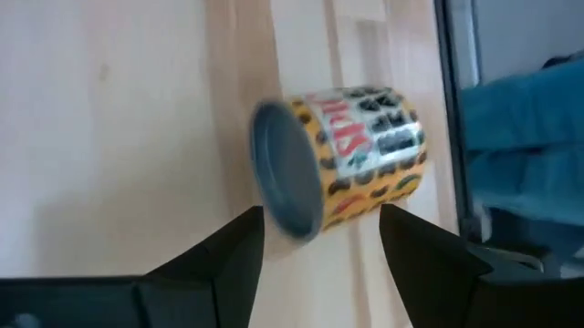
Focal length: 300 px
> Which of the two, pixel <190, 260> or the toppled can near <339, 155>, is further from the camera? Tell me briefly.
The toppled can near <339, 155> is deeper.
> Which of the two, pixel <121, 146> or pixel <214, 236>, is further from the camera? Tell me briefly.
Pixel <121, 146> is deeper.
> Which of the two, pixel <362, 41> or pixel <101, 178>, is further from the camera? Tell me briefly.
Pixel <362, 41> is deeper.
> Which of the two, pixel <160, 107> or pixel <228, 295>, is further from the camera? Tell me briefly.
Pixel <160, 107> is deeper.
> How far are the toppled can near <339, 155> and pixel <101, 178> from each other? Tell me briefly.
Roughly 103 millimetres in a straight line.
> Compute the norm of the vector from pixel <362, 41> to pixel <228, 295>. Tell me briefly.
Best guess: 186 millimetres.
> What's the straight distance from pixel <190, 260> over to pixel <121, 146>? Tell me briefly.
Just about 91 millimetres.
